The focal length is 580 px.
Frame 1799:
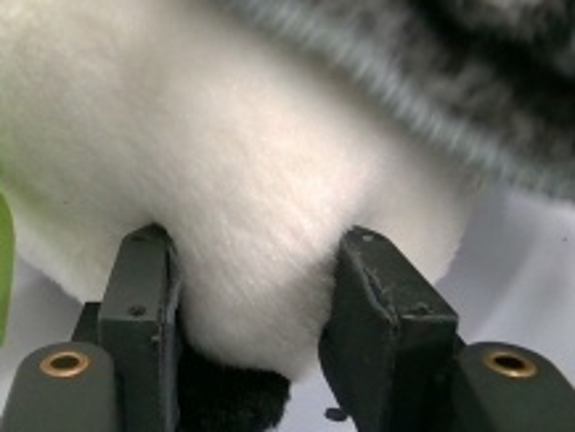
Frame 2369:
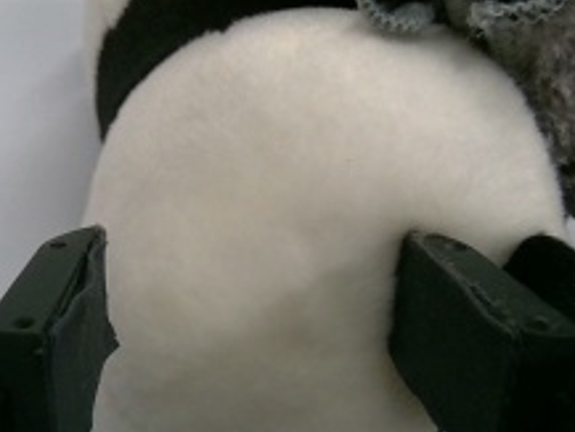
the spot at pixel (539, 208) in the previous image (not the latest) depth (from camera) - 25.7 cm
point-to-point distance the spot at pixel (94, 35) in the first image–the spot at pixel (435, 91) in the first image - 5.9 cm
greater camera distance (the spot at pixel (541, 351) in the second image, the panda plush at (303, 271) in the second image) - The panda plush at (303, 271) in the second image
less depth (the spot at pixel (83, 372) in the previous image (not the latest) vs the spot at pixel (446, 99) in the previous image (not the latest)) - The spot at pixel (83, 372) in the previous image (not the latest)
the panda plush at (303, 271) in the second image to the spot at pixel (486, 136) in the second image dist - 5.2 cm
